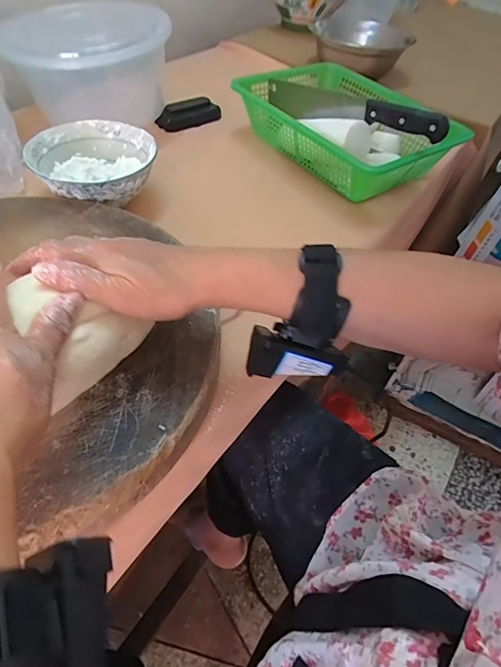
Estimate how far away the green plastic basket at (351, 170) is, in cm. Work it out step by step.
Edge pixels: (233, 79), (426, 173)
Physical size ≈ 32.6 cm
Apparent size = √((426 - 233)² + (173 - 79)²) = 215 px
Focal length ≈ 400 px
Distance from the camera = focal length · physical size / apparent size = 400 · 32.6 / 215 = 60.7 cm
